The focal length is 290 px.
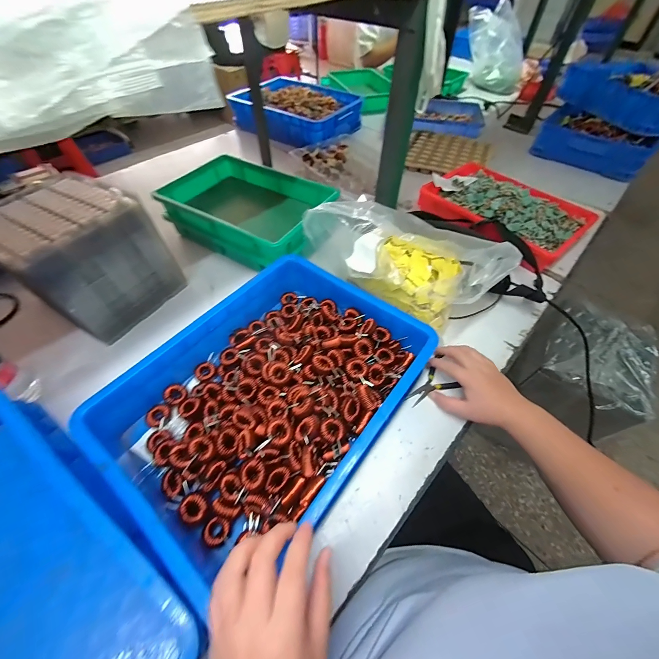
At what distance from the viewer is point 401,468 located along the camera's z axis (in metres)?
0.431

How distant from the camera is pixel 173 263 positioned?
591mm

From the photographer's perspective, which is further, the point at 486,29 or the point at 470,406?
the point at 486,29

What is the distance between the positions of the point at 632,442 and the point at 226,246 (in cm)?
190.6

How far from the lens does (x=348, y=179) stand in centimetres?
85.2

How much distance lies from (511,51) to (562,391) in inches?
93.67

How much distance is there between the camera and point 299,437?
37.7 centimetres

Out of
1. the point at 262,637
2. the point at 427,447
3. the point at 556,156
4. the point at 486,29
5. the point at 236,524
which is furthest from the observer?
the point at 486,29

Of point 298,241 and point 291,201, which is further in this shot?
point 291,201

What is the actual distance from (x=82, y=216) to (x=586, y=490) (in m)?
0.846

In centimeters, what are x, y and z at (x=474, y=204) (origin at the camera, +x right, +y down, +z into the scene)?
(37.9, -32.7, 75.0)

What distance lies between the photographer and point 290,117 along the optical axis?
107.1 cm

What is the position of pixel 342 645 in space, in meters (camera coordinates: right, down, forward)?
(0.013, 0.321, 0.292)

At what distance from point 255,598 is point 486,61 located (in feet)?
9.743

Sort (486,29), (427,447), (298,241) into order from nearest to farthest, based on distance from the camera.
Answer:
(427,447) < (298,241) < (486,29)

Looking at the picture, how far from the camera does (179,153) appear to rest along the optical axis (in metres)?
1.092

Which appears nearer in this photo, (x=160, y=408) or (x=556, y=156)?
(x=160, y=408)

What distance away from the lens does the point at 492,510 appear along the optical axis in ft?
3.578

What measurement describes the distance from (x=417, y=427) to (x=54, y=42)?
1.828 feet

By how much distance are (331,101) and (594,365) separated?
1.388 metres

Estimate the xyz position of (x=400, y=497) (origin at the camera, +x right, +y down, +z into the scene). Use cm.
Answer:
(10.2, 24.1, 41.1)

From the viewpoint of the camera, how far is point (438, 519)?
48.9cm

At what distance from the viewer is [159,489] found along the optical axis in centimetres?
38.6
